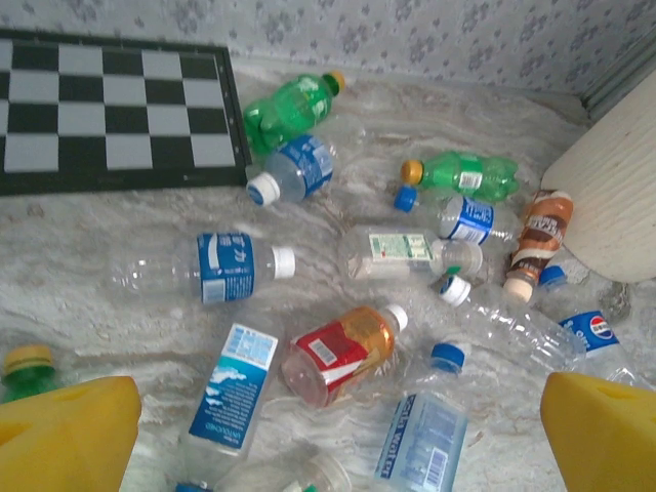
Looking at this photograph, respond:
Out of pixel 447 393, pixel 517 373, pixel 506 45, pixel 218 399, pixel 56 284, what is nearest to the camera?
pixel 218 399

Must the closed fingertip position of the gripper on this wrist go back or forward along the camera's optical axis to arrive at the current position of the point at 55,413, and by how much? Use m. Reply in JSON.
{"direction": "back", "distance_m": 0.021}

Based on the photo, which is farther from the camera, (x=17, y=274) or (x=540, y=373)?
(x=540, y=373)

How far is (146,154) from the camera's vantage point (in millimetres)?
395

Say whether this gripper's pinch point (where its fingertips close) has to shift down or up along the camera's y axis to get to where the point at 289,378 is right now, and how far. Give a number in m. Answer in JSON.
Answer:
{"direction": "down", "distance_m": 0.084}

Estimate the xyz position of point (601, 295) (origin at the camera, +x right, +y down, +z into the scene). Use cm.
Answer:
(37.6, 6.9, 55.8)

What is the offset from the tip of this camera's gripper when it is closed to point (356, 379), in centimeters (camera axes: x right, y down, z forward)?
(1.9, 8.2, 25.9)

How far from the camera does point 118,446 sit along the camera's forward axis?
0.282 feet

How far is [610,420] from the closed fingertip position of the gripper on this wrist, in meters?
0.053

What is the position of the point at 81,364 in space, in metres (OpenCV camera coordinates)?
(-0.212, 0.099, 0.335)

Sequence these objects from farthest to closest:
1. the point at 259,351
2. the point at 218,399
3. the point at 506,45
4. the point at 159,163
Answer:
the point at 506,45 > the point at 159,163 > the point at 259,351 > the point at 218,399

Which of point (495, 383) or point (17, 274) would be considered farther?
point (495, 383)

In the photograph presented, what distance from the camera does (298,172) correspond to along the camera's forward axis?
1.380 ft

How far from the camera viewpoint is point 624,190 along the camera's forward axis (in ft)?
1.575

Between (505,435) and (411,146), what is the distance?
1.255 feet

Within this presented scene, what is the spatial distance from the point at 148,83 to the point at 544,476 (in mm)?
593

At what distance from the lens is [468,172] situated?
499 mm

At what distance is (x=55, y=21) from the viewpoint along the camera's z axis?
0.480 metres

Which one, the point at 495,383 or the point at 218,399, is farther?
the point at 495,383

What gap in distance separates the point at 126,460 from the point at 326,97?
0.464m

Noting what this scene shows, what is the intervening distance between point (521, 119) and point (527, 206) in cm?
22.6

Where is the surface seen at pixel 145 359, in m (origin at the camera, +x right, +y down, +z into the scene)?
(-0.165, 0.099, 0.352)

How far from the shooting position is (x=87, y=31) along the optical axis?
1.634 feet

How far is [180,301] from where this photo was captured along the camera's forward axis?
15.07 inches

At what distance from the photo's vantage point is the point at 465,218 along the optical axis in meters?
0.471

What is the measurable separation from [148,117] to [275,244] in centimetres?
18.6

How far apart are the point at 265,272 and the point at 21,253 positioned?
8.68 inches
